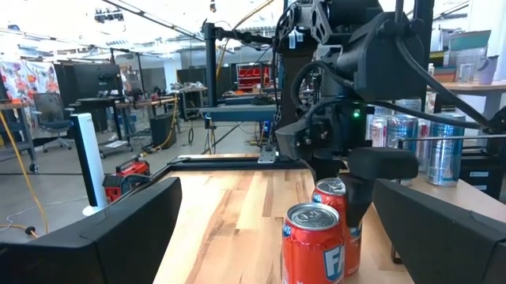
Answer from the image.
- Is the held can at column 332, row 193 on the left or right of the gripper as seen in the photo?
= right
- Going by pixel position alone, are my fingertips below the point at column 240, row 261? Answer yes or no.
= no
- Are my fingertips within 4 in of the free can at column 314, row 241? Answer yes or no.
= no
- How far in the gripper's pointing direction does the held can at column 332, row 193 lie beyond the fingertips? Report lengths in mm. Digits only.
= 176
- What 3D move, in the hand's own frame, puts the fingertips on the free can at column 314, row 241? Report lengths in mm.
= 45 to the right, 113 down and 99 forward
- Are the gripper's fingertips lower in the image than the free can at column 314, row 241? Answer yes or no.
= no
